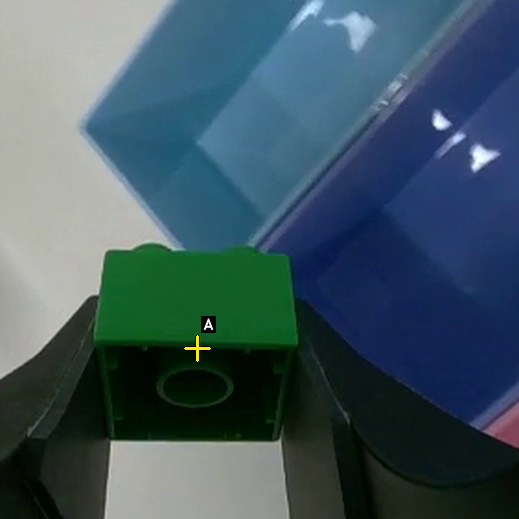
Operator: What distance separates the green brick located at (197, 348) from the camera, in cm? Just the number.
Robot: 11.9
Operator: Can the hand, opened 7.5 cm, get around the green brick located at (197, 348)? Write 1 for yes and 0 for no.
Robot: 1
